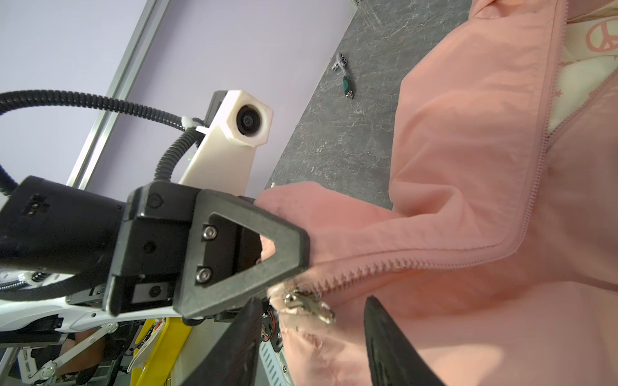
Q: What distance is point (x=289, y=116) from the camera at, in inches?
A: 26.3 inches.
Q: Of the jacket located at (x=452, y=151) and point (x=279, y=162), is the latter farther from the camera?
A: Yes.
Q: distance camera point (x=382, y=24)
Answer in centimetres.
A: 51.1 centimetres.
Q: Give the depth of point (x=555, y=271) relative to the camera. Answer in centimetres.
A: 18.5 centimetres.
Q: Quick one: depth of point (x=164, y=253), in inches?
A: 4.7 inches.
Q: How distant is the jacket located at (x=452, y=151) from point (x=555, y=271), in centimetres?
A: 13.2 centimetres.
